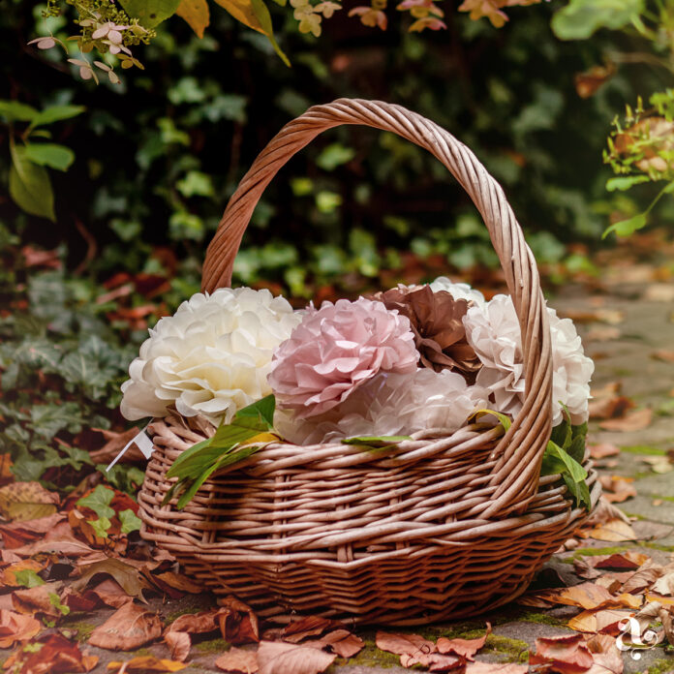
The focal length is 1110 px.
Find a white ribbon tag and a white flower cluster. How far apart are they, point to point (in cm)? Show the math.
White ribbon tag: at (138, 444), depth ≈ 96.5 cm
White flower cluster: at (208, 355), depth ≈ 93.1 cm
Gap in the image plane ≈ 10.0 cm
Depth gap = 96.5 − 93.1 = 3.4 cm
Total distance = √(gap in the image plane² + depth gap²) = √(10.0² + 3.4²) = 10.6 cm
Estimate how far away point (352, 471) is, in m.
0.848
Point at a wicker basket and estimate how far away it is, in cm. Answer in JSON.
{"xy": [398, 494], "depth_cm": 84.4}
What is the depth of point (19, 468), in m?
1.192
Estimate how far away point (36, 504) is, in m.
1.144
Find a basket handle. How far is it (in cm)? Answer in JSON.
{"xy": [504, 241], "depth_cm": 85.8}
